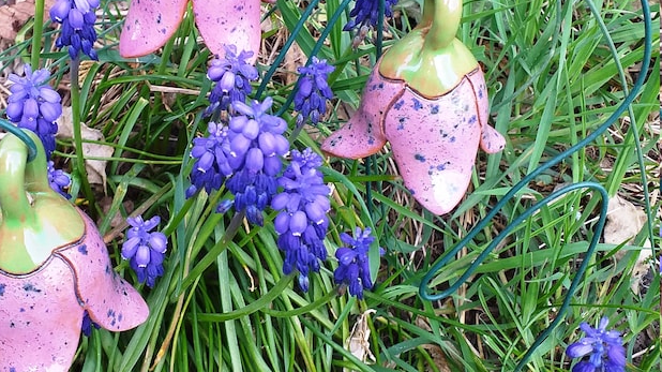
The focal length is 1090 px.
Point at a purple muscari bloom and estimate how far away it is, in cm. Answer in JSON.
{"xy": [301, 216], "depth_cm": 37.0}
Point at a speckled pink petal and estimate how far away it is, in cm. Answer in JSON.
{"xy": [435, 144], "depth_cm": 36.7}
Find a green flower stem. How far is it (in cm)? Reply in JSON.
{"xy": [79, 131], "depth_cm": 43.6}
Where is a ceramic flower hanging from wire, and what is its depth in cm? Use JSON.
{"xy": [36, 279], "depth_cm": 35.6}
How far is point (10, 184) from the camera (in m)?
0.339
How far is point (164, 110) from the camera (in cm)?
54.4
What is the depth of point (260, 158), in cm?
35.6
